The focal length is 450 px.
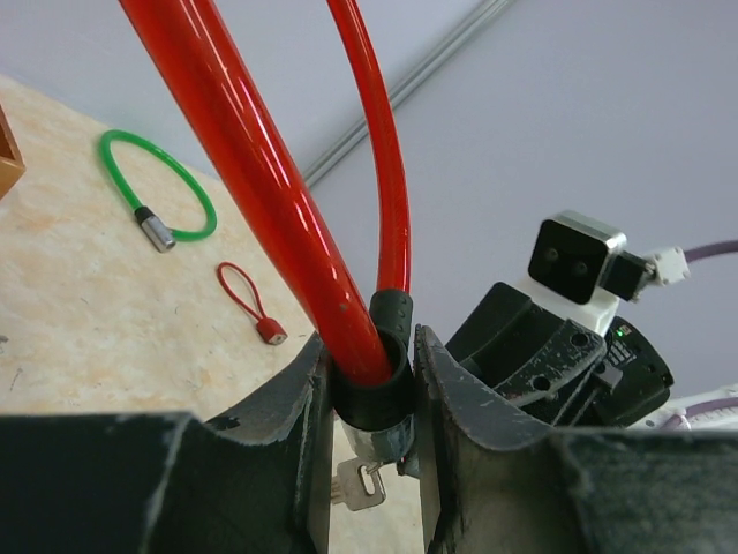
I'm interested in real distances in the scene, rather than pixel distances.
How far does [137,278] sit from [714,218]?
814 millimetres

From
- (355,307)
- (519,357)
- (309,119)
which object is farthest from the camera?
(309,119)

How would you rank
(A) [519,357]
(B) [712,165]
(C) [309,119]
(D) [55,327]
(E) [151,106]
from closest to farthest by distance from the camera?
(A) [519,357]
(D) [55,327]
(E) [151,106]
(B) [712,165]
(C) [309,119]

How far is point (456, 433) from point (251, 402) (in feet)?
0.133

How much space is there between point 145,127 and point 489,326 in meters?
0.658

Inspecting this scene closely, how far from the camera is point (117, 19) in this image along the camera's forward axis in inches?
21.41

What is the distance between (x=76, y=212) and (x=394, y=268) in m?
0.433

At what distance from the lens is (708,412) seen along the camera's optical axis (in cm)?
37.2

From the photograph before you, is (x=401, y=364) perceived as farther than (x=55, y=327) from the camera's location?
No

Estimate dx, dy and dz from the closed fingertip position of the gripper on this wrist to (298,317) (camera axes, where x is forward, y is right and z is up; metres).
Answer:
(0.566, -0.123, -0.045)

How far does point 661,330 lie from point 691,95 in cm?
39.3

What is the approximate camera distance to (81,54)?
553 mm

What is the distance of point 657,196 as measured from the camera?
73.1 cm

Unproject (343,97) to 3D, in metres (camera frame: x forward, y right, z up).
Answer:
(0.876, -0.062, 0.351)

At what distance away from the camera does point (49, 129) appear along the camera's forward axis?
1.693 ft

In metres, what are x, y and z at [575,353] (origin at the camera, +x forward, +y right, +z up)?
(0.213, 0.096, -0.036)

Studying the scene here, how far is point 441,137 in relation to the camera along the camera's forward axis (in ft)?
2.955

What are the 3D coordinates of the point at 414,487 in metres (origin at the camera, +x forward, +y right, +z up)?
(0.634, 0.056, -0.296)

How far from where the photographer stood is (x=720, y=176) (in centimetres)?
70.0

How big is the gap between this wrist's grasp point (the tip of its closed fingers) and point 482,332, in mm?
98

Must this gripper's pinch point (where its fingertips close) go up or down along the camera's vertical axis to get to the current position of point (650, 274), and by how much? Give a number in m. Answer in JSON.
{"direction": "up", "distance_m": 0.021}

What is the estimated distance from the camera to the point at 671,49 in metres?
0.758

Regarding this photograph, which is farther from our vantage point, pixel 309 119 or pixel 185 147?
pixel 309 119

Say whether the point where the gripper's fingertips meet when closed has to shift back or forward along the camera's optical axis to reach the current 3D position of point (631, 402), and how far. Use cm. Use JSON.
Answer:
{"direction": "forward", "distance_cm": 12.9}

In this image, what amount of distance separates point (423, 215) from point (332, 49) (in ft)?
1.114

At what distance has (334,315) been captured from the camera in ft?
0.332

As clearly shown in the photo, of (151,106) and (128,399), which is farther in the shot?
(151,106)
